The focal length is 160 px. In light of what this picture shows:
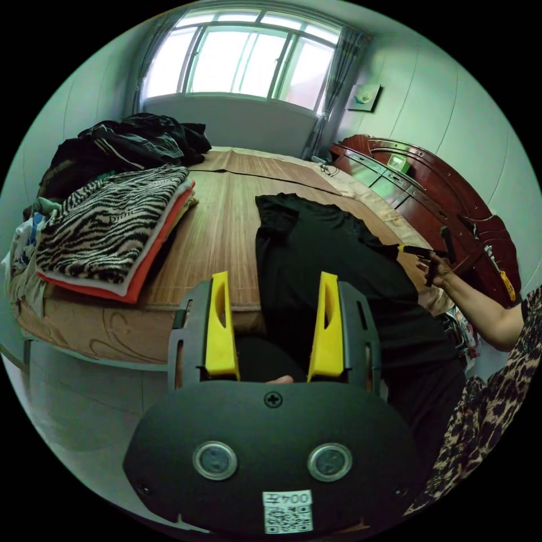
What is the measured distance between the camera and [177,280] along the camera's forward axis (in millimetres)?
282

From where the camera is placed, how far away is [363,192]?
3.561ft

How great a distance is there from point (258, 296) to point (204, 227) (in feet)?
0.84

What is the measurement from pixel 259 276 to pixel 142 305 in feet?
0.78

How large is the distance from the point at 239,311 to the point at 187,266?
0.15 metres

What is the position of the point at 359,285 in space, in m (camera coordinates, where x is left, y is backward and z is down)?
(-0.233, -0.393, 0.024)

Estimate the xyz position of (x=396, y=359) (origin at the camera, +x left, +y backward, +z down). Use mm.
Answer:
(-294, -282, 200)

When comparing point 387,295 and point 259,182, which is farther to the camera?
point 259,182

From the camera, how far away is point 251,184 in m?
0.68

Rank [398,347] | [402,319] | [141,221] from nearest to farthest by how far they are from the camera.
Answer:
[141,221], [398,347], [402,319]

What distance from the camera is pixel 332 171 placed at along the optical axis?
53.95 inches

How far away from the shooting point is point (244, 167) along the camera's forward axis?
848 mm

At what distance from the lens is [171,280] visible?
0.918 ft

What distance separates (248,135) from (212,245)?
2202 mm

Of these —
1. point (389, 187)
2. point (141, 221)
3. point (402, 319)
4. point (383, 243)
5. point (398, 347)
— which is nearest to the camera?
point (141, 221)

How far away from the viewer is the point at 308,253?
43.0 centimetres

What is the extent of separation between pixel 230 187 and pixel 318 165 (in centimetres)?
142.3

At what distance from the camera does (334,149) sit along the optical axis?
159.7 cm

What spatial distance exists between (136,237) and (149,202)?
9.9 centimetres

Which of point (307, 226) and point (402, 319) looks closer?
point (402, 319)

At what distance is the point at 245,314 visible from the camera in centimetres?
28.3

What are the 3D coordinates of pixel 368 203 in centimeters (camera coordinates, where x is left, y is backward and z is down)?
(-72.1, -100.2, -54.9)
